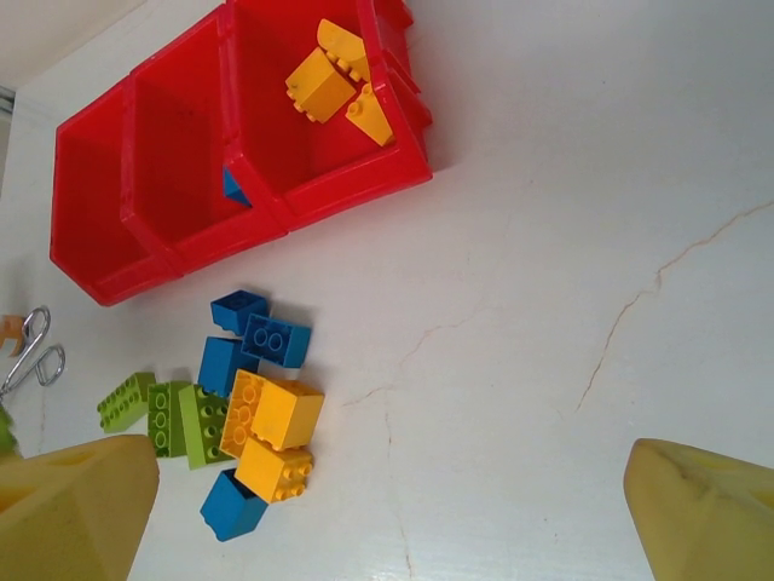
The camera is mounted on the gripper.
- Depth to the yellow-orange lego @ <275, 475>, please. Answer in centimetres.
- 32.1 cm
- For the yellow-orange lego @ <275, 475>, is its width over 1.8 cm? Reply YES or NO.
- YES
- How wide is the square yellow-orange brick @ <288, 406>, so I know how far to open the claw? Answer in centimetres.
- 4.3 cm
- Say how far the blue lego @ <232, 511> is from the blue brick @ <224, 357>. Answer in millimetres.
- 110 mm
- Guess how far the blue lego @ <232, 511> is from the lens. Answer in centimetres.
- 33.5 cm
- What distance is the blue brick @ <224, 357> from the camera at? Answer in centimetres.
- 36.4 cm
